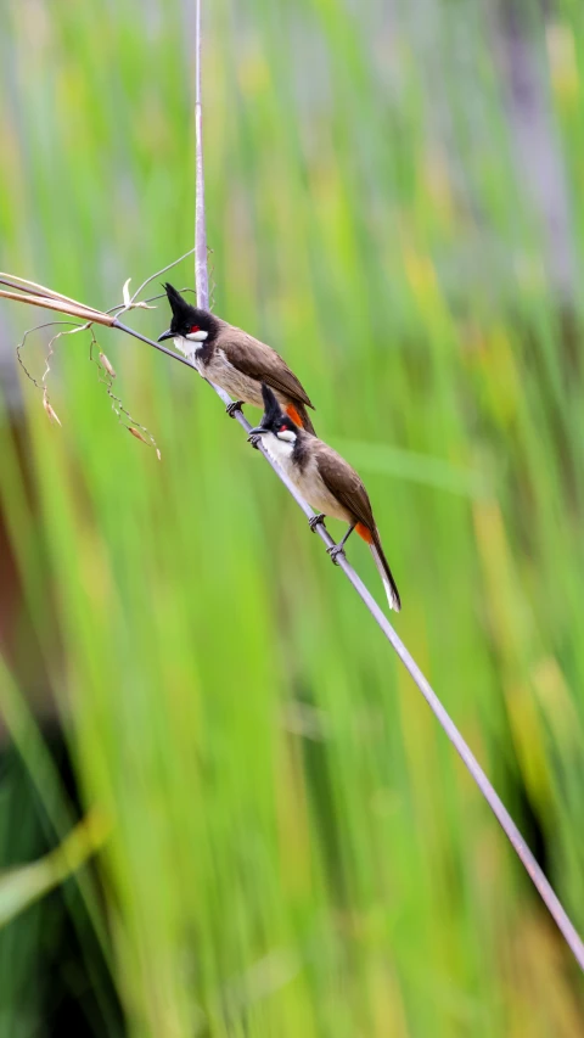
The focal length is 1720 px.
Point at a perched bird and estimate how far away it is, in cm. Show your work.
Location: (323, 482)
Edges: (262, 387), (400, 606)
Size in pixels = √((400 - 262)² + (606 - 387)²) = 259 px
True size ≈ 19.0 cm
Depth = focal length · true size / size in pixels = 1720 · 19.0 / 259 = 126.2 cm
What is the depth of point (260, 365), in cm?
121.2
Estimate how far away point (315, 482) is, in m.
1.29
